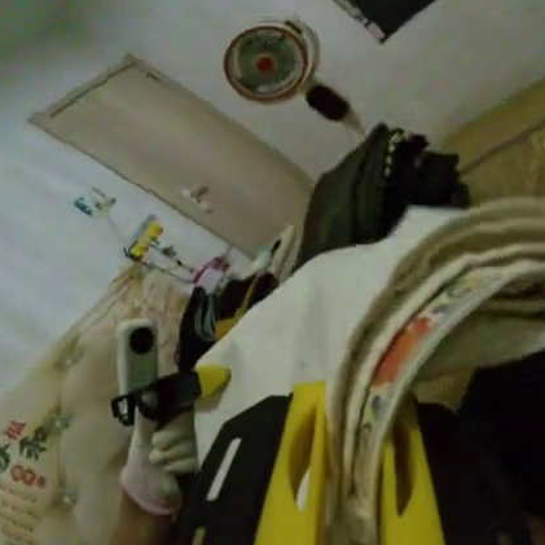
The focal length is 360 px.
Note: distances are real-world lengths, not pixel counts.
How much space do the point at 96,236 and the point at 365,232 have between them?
1766mm

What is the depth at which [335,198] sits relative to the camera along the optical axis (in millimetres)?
832

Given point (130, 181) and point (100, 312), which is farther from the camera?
point (130, 181)

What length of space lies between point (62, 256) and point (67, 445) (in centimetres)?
96.9

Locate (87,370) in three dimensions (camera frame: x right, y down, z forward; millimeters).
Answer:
(-834, 372, 1506)

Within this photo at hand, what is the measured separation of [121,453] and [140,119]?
229.4 cm

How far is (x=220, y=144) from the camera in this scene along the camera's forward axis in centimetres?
309.1

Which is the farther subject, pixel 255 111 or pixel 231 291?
pixel 255 111

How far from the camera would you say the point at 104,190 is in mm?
2217

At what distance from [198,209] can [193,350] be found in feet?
4.366

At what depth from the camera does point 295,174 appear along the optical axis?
343.2 centimetres

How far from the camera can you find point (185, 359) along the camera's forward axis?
1.484m

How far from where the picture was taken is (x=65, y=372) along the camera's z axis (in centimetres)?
146.7

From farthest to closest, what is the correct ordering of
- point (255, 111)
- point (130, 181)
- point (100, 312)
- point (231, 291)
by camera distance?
point (255, 111), point (130, 181), point (100, 312), point (231, 291)

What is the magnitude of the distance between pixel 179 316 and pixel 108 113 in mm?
1666

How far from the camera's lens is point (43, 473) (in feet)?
3.829

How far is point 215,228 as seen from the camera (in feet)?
8.198

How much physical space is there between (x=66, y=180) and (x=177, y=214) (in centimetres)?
73.4

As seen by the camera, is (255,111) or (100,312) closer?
(100,312)

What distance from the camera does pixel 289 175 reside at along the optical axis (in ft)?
11.007

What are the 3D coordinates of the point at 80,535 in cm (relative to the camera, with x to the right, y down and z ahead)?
(-81.4, 91.5, 108.3)

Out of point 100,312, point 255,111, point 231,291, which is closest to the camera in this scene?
point 231,291

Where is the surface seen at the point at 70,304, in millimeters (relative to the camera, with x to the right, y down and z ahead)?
(-988, 92, 1696)
